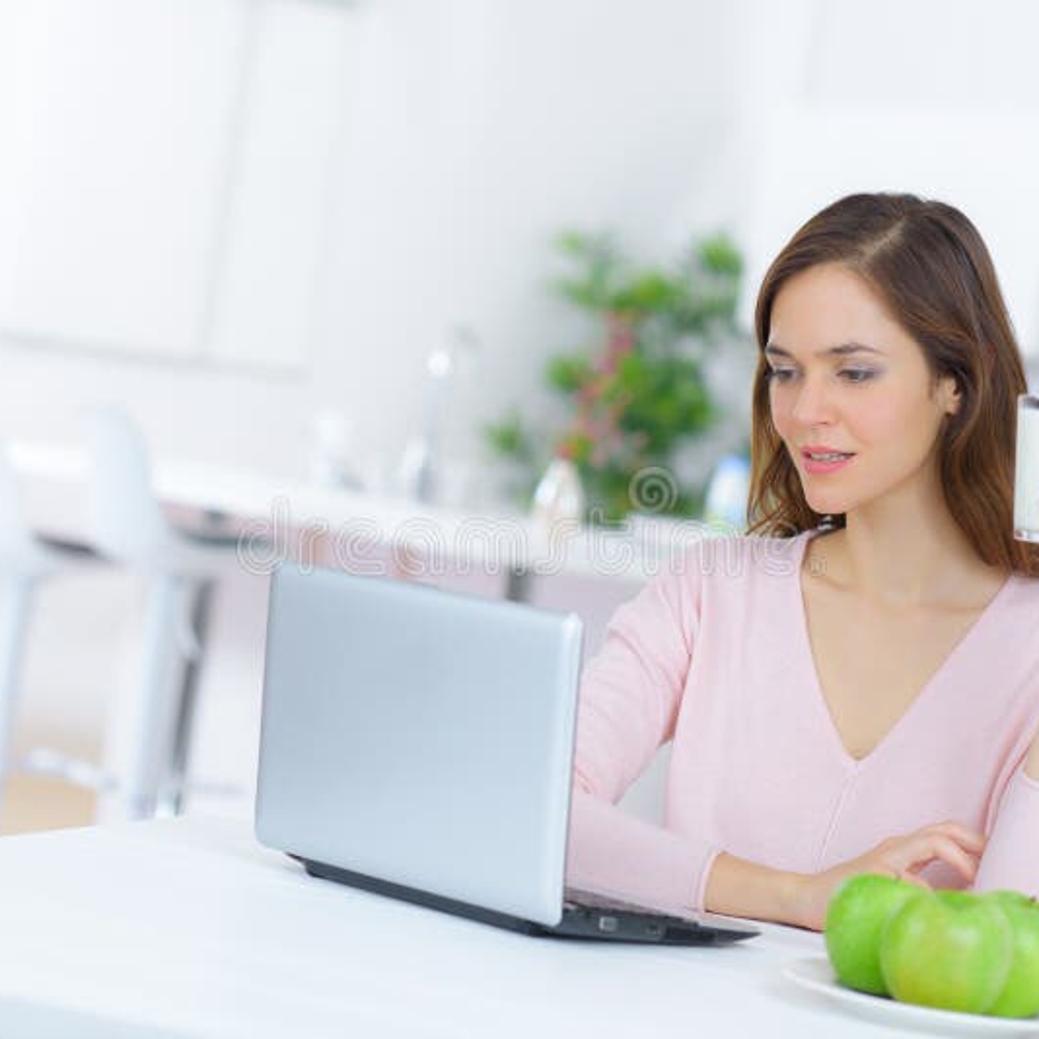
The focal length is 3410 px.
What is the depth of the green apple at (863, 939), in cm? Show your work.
Edge pixels: (883, 874), (846, 988)
Actual size ≈ 7.5 cm
Size in pixels = √((883 − 846)² + (988 − 874)²) = 120 px
Depth = focal length × actual size ÷ size in pixels = 3410 × 7.5 ÷ 120 = 213.1 cm
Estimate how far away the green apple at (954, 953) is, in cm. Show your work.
Edge pixels: (879, 953), (1011, 953)
Actual size ≈ 8.2 cm
Size in pixels = 1011 − 879 = 132 px
Depth = focal length × actual size ÷ size in pixels = 3410 × 8.2 ÷ 132 = 211.8 cm
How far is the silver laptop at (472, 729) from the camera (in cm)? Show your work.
Edge pixels: (254, 829), (752, 930)
Actual size ≈ 34.4 cm
Size in pixels = √((752 − 254)² + (930 − 829)²) = 508 px
Depth = focal length × actual size ÷ size in pixels = 3410 × 34.4 ÷ 508 = 230.9 cm
